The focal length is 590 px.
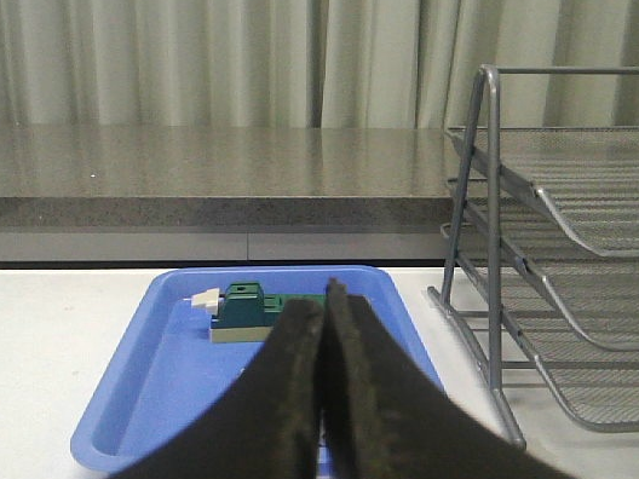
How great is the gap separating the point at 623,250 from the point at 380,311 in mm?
289

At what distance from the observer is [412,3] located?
1282mm

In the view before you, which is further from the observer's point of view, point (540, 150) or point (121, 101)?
point (121, 101)

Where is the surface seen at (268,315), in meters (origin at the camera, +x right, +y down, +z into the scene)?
(-0.049, 0.072, 0.577)

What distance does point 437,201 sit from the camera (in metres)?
0.75

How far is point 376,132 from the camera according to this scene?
49.72 inches

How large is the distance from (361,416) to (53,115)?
1427 mm

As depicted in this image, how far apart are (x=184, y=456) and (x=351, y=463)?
21 millimetres

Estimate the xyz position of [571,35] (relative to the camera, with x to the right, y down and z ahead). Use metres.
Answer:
(0.618, -0.499, 1.428)

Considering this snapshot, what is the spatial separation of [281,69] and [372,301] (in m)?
0.85

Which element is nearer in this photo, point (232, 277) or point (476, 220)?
point (476, 220)

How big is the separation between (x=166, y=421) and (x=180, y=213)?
1.082 ft

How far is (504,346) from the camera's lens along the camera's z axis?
542mm

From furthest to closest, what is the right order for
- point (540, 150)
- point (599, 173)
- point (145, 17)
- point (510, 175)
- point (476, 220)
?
point (145, 17) → point (540, 150) → point (599, 173) → point (476, 220) → point (510, 175)

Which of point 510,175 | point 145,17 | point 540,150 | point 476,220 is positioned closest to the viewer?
point 510,175

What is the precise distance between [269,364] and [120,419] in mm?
401

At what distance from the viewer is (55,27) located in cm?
129.0

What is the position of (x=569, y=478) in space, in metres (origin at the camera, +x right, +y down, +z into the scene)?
(0.027, 0.025, 0.065)

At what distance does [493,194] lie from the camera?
469 mm

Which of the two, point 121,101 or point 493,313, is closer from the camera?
point 493,313

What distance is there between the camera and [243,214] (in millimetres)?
749

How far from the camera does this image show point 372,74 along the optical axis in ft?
4.36

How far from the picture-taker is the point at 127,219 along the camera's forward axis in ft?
2.44
